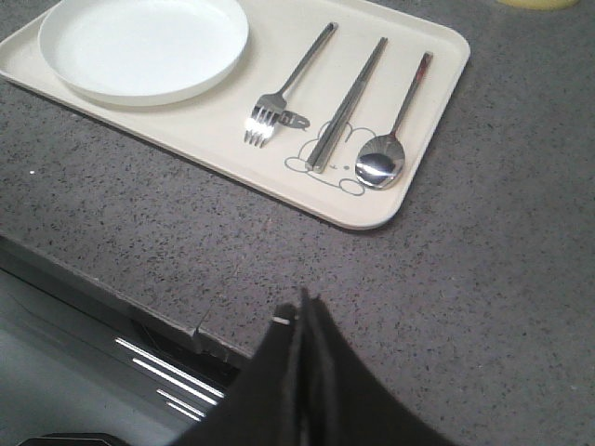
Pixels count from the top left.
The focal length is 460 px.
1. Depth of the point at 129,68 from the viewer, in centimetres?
41.8 centimetres.
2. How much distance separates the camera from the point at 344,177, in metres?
0.361 metres.
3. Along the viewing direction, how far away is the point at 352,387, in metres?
0.076 metres.
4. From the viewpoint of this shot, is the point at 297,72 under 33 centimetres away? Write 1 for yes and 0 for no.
0
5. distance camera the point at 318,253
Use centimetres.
32.2 centimetres.
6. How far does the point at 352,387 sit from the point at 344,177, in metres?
0.293 metres.
